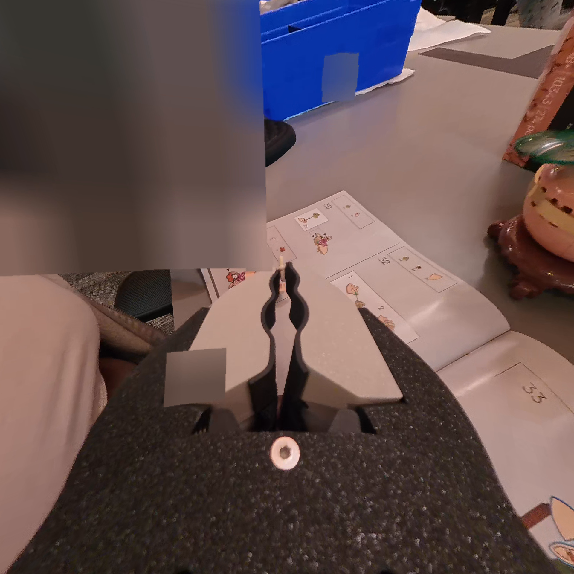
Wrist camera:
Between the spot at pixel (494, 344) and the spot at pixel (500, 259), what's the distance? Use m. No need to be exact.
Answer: Approximately 0.08 m.
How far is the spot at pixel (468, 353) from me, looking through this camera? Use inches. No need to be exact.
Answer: Approximately 6 in.
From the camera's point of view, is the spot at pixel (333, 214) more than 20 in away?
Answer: No.
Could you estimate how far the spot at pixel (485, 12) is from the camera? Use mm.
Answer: Approximately 2247 mm.
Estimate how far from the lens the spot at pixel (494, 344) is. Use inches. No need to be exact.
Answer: Approximately 6 in.
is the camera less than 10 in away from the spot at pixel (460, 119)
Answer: No.
